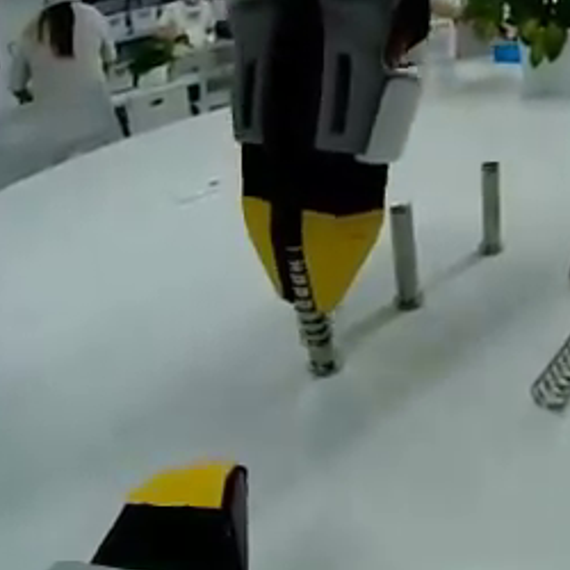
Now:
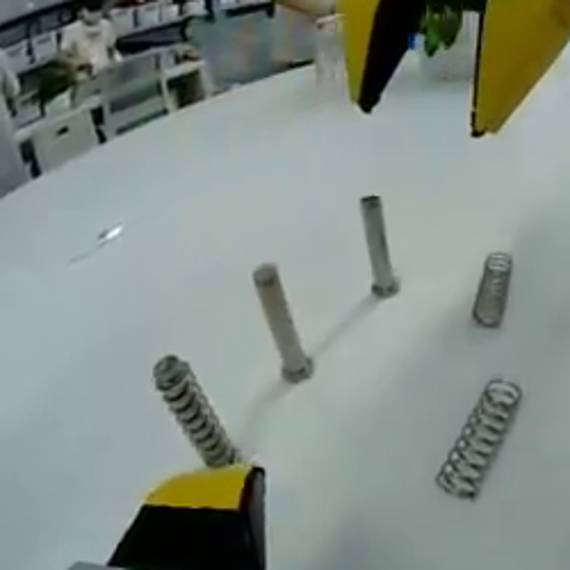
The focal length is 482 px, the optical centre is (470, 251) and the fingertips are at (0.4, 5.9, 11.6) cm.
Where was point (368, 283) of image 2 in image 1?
[476, 241]
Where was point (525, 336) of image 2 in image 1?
out of view
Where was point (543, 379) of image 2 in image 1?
out of view
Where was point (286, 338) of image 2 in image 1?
[406, 266]
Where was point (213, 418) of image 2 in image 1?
[331, 326]
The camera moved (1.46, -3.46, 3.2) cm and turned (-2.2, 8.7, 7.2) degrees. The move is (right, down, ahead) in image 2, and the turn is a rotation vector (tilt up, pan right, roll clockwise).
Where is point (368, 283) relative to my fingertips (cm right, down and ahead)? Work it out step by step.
Match in image 1: (476, 241)
Lens distortion: small
Corrected for the turn = (476, 241) rotated by (2.2, -8.7, -7.2) degrees = (400, 226)
Disparity in y = 226 - 283 = -57 px
Pixels from centre = 226 - 251 = -25 px
Depth = (focal length * move down - pixels from centre * move ahead) / disparity = (482 * (-3.46) - (-25) * 3.2) / (-57) = (-1667.72 - (-80)) / (-57) = -1587.72 / (-57) = 27.9 cm
Right of the camera = (x - centre x) * depth / focal length = (368 - 470) * 27.9 / 482 = -5.9 cm
Down from the camera = (y - centre y) * depth / focal length = (283 - 251) * 27.9 / 482 = 1.9 cm
From the fingertips = (right, down, depth) - fingertips = (-5.9, 1.9, 27.9) - (0.4, 5.9, 11.6) = (-6.3, -4.0, 16.3) cm
Between the fingers? no
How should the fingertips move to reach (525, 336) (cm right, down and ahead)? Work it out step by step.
Match in image 1: out of view, so can't triangulate
Estimated depth ~ 23.6 cm
Right of the camera = (x - centre x) * depth / focal length = (525 - 470) * 23.6 / 482 = 2.7 cm
Down from the camera = (y - centre y) * depth / focal length = (336 - 251) * 23.6 / 482 = 4.2 cm
From the fingertips = (right, down, depth) - fingertips = (2.7, 4.2, 23.6) - (0.4, 5.9, 11.6) = (2.3, -1.7, 12.0) cm
Between the fingers? no
